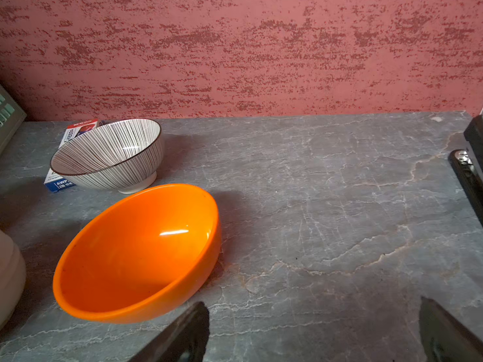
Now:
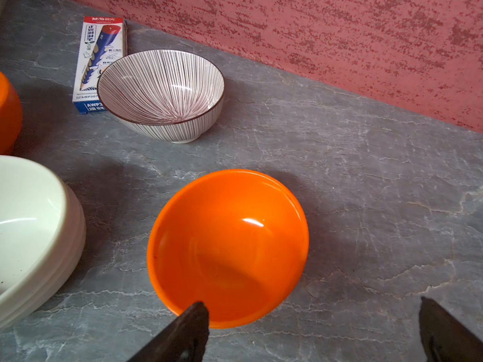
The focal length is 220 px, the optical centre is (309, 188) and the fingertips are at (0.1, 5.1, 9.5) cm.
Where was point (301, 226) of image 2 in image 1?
[212, 217]
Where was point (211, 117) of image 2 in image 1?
[147, 157]
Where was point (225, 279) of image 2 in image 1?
[146, 289]
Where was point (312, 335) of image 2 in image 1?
[249, 331]
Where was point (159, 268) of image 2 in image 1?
[70, 294]
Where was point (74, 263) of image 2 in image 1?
[7, 312]
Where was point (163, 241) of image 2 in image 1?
[74, 270]
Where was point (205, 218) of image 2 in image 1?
[124, 241]
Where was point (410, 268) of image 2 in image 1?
[360, 242]
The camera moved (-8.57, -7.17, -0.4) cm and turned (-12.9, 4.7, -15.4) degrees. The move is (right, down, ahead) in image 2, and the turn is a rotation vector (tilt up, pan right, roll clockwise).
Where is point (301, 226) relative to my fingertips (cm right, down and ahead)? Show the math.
In image 1: (212, 217)
Lens distortion: small
Without the rotation = (212, 217) rotated by (12.9, -4.7, 15.4) degrees = (191, 137)
Shift in x = 191 - 301 = -110 px
Pixels from centre = 191 - 309 = -118 px
Depth = (focal length × move right - pixels from centre × move ahead) / shift = (220 × (-8.57) - (-118) × (-0.4)) / (-110) = (-1885.4 - 47.2) / (-110) = -1932.6 / (-110) = 17.6 cm
Right of the camera ≈ -0.7 cm
Down from the camera ≈ 2.8 cm
From the fingertips = (right, down, depth) - fingertips = (-0.7, 2.8, 17.6) - (0.1, 5.1, 9.5) = (-0.8, -2.3, 8.1) cm
Would closing now pinch that exact spot? no
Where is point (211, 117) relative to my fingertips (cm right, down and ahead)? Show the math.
In image 1: (147, 157)
Lens distortion: small
Without the rotation = (147, 157) rotated by (12.9, -4.7, 15.4) degrees = (125, 47)
Shift in x = 125 - 211 = -86 px
Pixels from centre = 125 - 309 = -184 px
Depth = (focal length × move right - pixels from centre × move ahead) / shift = (220 × (-8.57) - (-184) × (-0.4)) / (-86) = (-1885.4 - 73.6) / (-86) = -1959 / (-86) = 22.8 cm
Right of the camera ≈ -10.2 cm
Down from the camera ≈ -6.9 cm
From the fingertips = (right, down, depth) - fingertips = (-10.2, -6.9, 22.8) - (0.1, 5.1, 9.5) = (-10.3, -12.0, 13.3) cm
Would closing now pinch that exact spot? no
